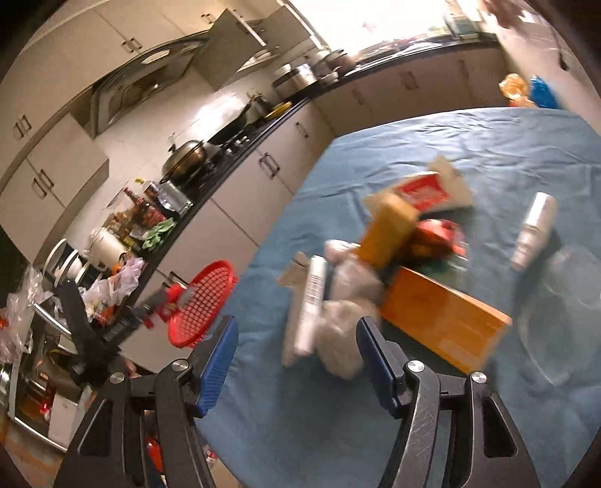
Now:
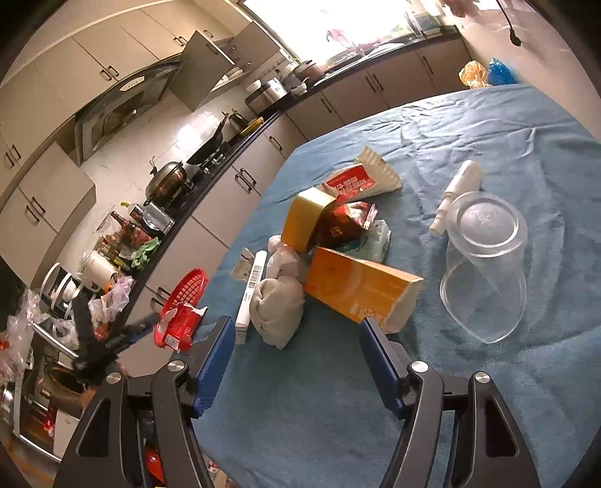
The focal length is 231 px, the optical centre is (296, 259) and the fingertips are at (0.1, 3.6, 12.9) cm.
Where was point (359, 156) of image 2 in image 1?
[433, 163]
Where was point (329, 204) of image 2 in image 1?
[414, 217]
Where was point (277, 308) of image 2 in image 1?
[354, 337]
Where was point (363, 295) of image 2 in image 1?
[456, 332]
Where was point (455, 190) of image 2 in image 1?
[538, 225]
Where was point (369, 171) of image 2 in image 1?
[444, 182]
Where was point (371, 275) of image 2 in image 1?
[464, 309]
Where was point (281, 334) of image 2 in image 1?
[354, 366]
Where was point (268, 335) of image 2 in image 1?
[339, 368]
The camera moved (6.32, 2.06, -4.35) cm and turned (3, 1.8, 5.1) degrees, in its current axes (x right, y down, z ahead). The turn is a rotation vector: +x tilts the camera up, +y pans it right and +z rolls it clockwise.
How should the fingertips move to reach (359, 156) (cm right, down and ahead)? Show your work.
Match in image 1: (433, 163)
Lens distortion: too large to triangulate
Depth by eye ≈ 28.5 cm
Right of the camera ≈ 8.6 cm
Down from the camera ≈ -14.0 cm
Offset = (right, down, depth) − fingertips = (8.6, -14.0, 28.5) − (0.1, 3.6, 12.9) = (8.5, -17.6, 15.6) cm
Between the fingers? no
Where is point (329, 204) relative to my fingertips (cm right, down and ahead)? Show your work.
Match in image 1: (414, 217)
Lens distortion: too large to triangulate
Depth by eye ≈ 23.4 cm
Right of the camera ≈ 3.4 cm
Down from the camera ≈ -5.8 cm
Offset = (right, down, depth) − fingertips = (3.4, -5.8, 23.4) − (0.1, 3.6, 12.9) = (3.3, -9.4, 10.5) cm
Between the fingers? no
